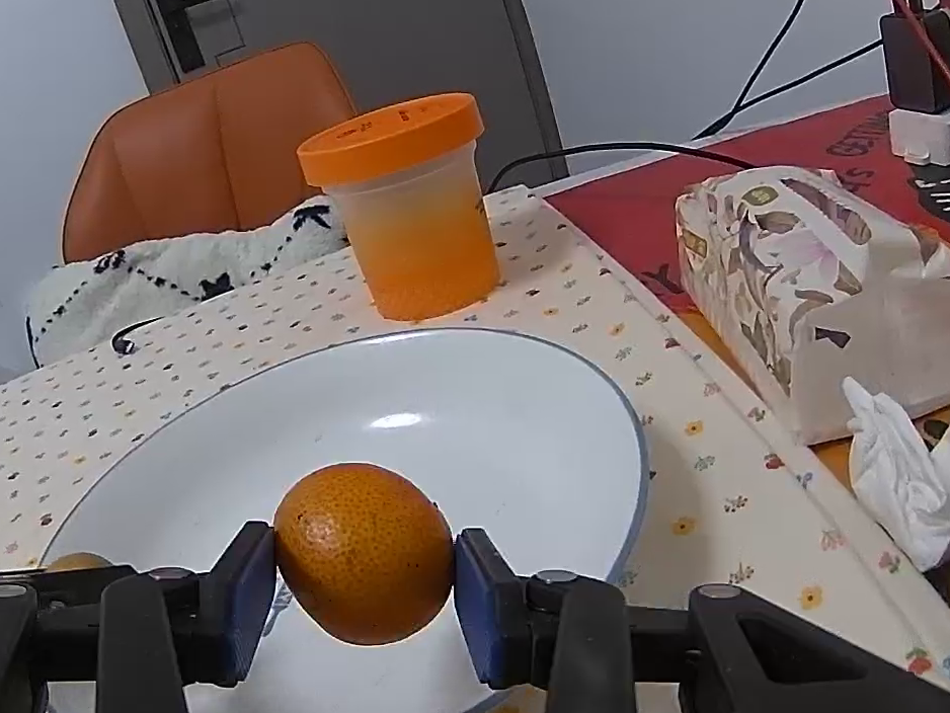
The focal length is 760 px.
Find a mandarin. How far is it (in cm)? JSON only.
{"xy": [365, 550], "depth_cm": 13.2}
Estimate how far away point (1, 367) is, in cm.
167.0
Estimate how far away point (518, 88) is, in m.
1.700
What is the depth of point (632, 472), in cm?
19.5
